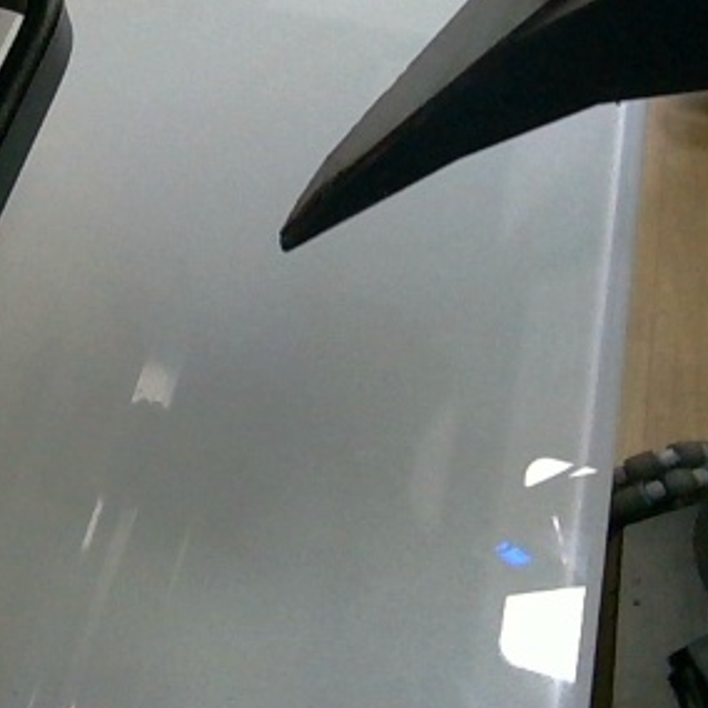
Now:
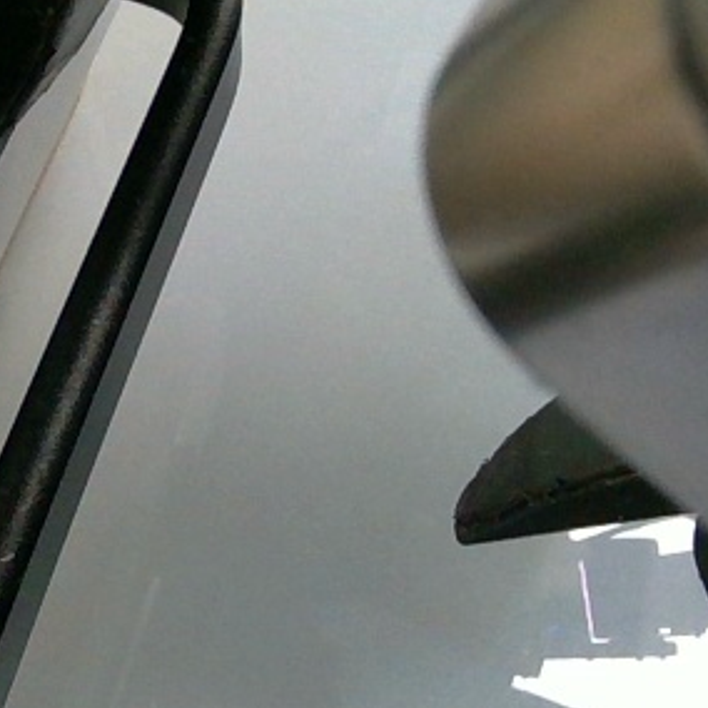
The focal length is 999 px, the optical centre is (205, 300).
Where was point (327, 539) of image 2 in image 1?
[80, 387]
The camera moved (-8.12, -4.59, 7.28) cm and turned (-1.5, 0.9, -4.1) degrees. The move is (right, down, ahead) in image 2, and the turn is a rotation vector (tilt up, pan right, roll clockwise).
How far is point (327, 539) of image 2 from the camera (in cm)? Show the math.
Same point in image 1: (80, 387)
Lens distortion: small
With the camera's turn undone = (80, 387) rotated by (1.5, -0.9, 4.1) degrees = (59, 351)
Shift in x = 59 - 327 = -268 px
Pixels from centre = 59 - 205 = -146 px
Depth = (focal length * move right - pixels from centre * move ahead) / shift = (999 * (-8.12) - (-146) * 7.28) / (-268) = (-8111.88 - (-1062.88)) / (-268) = -7049 / (-268) = 26.3 cm
